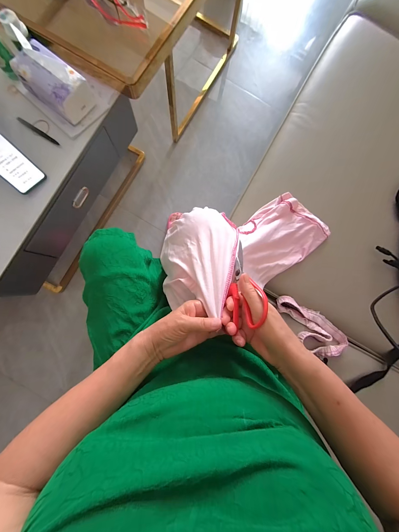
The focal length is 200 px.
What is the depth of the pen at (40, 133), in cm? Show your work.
Edges: (17, 118), (59, 145)
True span across the view ≈ 13.4 cm
Apparent span = √((59 − 17)² + (145 − 118)²) = 50 px
Depth = focal length × true span ÷ apparent span = 200 × 13.4 ÷ 50 = 53.6 cm
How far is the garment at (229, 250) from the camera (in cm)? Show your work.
Edges: (160, 259), (329, 234)
True span across the view ≈ 37.6 cm
Apparent span = √((329 − 160)² + (259 − 234)²) = 171 px
Depth = focal length × true span ÷ apparent span = 200 × 37.6 ÷ 171 = 44.0 cm
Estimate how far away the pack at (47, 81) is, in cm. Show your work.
Edges: (10, 23), (76, 124)
True span across the view ≈ 29.3 cm
Apparent span = √((76 − 10)² + (124 − 23)²) = 121 px
Depth = focal length × true span ÷ apparent span = 200 × 29.3 ÷ 121 = 48.4 cm
